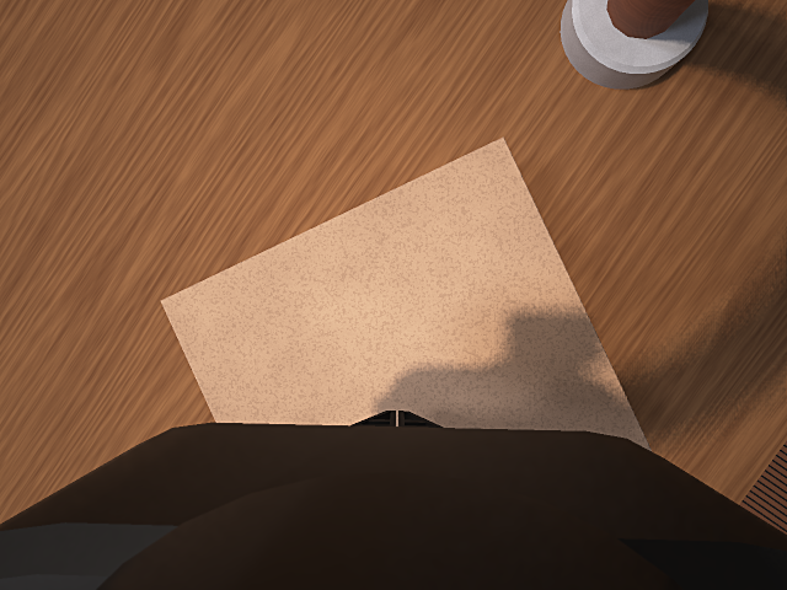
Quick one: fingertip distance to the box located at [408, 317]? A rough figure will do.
6 cm
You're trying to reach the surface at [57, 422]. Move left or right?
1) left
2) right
1
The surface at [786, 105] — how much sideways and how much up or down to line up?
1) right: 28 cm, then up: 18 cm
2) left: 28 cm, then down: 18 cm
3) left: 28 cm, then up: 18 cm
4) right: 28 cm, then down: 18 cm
1
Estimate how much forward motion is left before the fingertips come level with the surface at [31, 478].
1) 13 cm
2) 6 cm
1
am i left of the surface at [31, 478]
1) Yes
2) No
2
